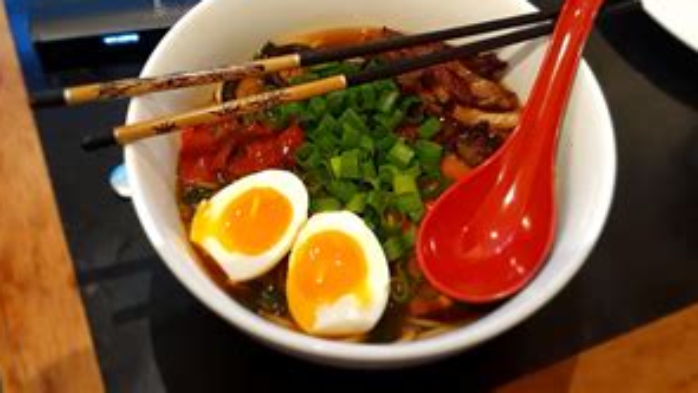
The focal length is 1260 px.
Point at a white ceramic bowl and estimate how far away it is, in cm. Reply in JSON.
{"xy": [363, 8], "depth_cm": 56.5}
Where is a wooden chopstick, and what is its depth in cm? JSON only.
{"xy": [322, 86], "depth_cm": 49.9}
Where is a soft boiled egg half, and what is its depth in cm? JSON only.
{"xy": [337, 275], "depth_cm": 49.8}
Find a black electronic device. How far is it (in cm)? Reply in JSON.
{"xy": [107, 24], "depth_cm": 59.4}
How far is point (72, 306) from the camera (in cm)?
54.1
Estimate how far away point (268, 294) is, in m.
0.505
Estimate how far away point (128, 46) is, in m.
0.601
